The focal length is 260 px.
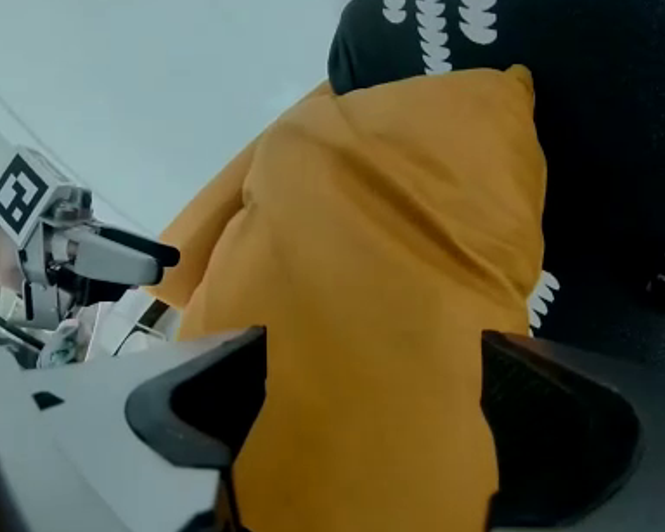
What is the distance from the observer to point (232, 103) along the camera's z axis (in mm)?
1026

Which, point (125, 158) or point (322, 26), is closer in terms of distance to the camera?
point (322, 26)

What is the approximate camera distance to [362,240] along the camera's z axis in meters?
0.190

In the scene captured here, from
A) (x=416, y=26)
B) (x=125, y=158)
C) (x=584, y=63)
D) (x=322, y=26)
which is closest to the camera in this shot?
(x=584, y=63)

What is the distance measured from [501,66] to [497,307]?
23.8 cm

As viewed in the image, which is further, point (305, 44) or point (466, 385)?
point (305, 44)

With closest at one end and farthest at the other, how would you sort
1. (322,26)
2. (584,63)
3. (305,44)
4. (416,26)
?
1. (584,63)
2. (416,26)
3. (322,26)
4. (305,44)

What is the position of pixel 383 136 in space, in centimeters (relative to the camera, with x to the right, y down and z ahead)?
(4.4, -11.3, 20.7)

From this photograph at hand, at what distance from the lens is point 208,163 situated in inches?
46.00

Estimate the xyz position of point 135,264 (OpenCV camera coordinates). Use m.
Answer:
(-0.160, 0.006, 0.194)

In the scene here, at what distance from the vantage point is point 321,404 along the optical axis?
0.177 m

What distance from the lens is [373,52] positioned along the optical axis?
313mm

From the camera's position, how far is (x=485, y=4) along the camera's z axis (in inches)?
5.79

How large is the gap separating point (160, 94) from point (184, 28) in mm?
296

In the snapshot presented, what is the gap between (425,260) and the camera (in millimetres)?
173

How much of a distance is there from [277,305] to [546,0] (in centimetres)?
35.0

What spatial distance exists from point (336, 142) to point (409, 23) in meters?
0.211

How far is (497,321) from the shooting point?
16.1cm

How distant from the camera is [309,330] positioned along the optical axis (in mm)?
191

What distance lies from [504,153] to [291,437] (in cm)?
26.7

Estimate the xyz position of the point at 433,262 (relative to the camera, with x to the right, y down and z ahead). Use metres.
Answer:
(0.069, -0.001, 0.172)

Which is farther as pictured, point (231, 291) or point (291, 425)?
point (231, 291)

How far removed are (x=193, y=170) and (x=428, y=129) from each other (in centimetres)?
127.3
